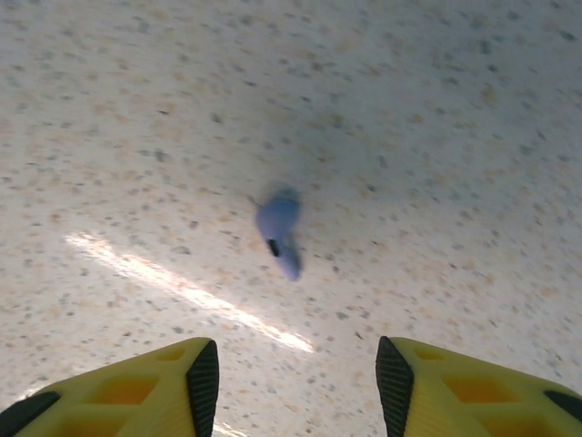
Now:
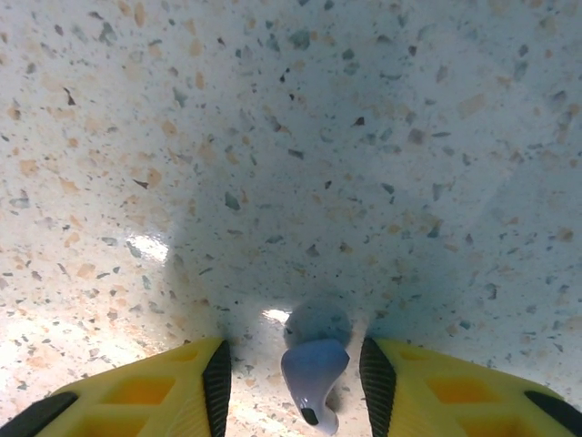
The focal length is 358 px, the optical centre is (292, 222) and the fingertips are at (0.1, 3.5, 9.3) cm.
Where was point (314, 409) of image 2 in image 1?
[274, 239]
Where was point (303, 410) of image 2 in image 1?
[266, 240]
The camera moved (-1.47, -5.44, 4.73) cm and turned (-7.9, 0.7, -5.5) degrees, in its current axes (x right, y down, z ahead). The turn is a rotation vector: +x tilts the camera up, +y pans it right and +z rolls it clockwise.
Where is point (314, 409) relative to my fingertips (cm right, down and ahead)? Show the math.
Same point in image 1: (274, 239)
Lens distortion: small
Without the rotation = (274, 239) rotated by (7.9, -0.7, 5.5) degrees = (270, 188)
Shift in y = 188 - 409 = -221 px
Pixels from centre = 188 - 222 = -34 px
Depth = (focal length * move down - pixels from centre * move ahead) / shift = (358 * (-5.44) - (-34) * 4.73) / (-221) = (-1947.52 - (-160.82)) / (-221) = -1786.7 / (-221) = 8.1 cm
Right of the camera = (x - centre x) * depth / focal length = (314 - 292) * 8.1 / 358 = 0.5 cm
Down from the camera = (y - centre y) * depth / focal length = (409 - 222) * 8.1 / 358 = 4.2 cm
Offset = (right, down, depth) - fingertips = (0.5, 4.2, 8.1) - (0.1, 3.5, 9.3) = (0.4, 0.7, -1.2) cm
Would the fingertips close on that exact spot? yes
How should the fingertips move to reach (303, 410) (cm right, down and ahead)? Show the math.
Same point in image 1: (266, 240)
Lens distortion: small
Without the rotation = (266, 240) rotated by (7.9, -0.7, 5.5) degrees = (262, 188)
Shift in y = 188 - 410 = -222 px
Pixels from centre = 188 - 222 = -34 px
Depth = (focal length * move down - pixels from centre * move ahead) / shift = (358 * (-5.44) - (-34) * 4.73) / (-222) = (-1947.52 - (-160.82)) / (-222) = -1786.7 / (-222) = 8.0 cm
Right of the camera = (x - centre x) * depth / focal length = (303 - 292) * 8.0 / 358 = 0.2 cm
Down from the camera = (y - centre y) * depth / focal length = (410 - 222) * 8.0 / 358 = 4.2 cm
Offset = (right, down, depth) - fingertips = (0.2, 4.2, 8.0) - (0.1, 3.5, 9.3) = (0.1, 0.7, -1.3) cm
Would the fingertips close on that exact spot? yes
